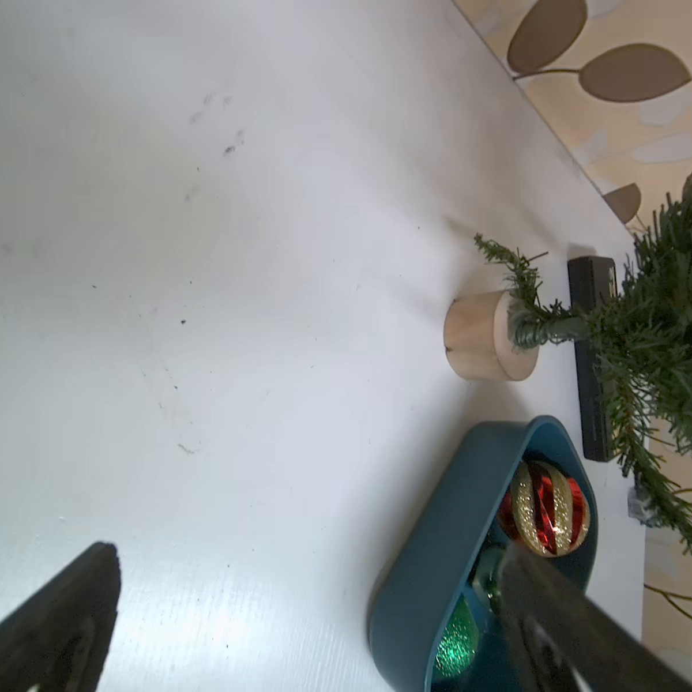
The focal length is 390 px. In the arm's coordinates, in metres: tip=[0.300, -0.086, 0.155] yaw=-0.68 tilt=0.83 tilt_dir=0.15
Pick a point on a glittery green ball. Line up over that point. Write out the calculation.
Glittery green ball: at (456, 652)
Spot straight below the gripper: (154, 470)
Gap right in the picture ≈ 0.194 m
Gap up in the picture ≈ -0.132 m
Picture right, in the arm's axes = (cos(yaw), sin(yaw)) = (cos(-0.68), sin(-0.68)) = (0.778, -0.629)
Picture up, in the arm's axes = (-sin(yaw), cos(yaw)) = (0.629, 0.778)
Move = gap right × picture right + gap up × picture up = 0.194 × (0.778, -0.629) + (-0.132) × (0.629, 0.778) = (0.068, -0.225) m
New position = tip + move = (0.300, -0.086) + (0.068, -0.225) = (0.368, -0.311) m
Distance to move = √(0.068² + (-0.225)²) = 0.235 m
Lined up already (within 0.02 m)? 0.235 ≥ 0.02, so no
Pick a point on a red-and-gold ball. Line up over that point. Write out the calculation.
Red-and-gold ball: at (544, 508)
Spot straight below the gripper: (154, 470)
Gap right in the picture ≈ 0.323 m
Gap up in the picture ≈ -0.060 m
Picture right, in the arm's axes = (cos(yaw), sin(yaw)) = (cos(-0.68), sin(-0.68)) = (0.778, -0.629)
Picture up, in the arm's axes = (-sin(yaw), cos(yaw)) = (0.629, 0.778)
Move = gap right × picture right + gap up × picture up = 0.323 × (0.778, -0.629) + (-0.060) × (0.629, 0.778) = (0.214, -0.250) m
New position = tip + move = (0.300, -0.086) + (0.214, -0.250) = (0.514, -0.336) m
Distance to move = √(0.214² + (-0.250)²) = 0.329 m
Lined up already (within 0.02 m)? 0.329 ≥ 0.02, so no
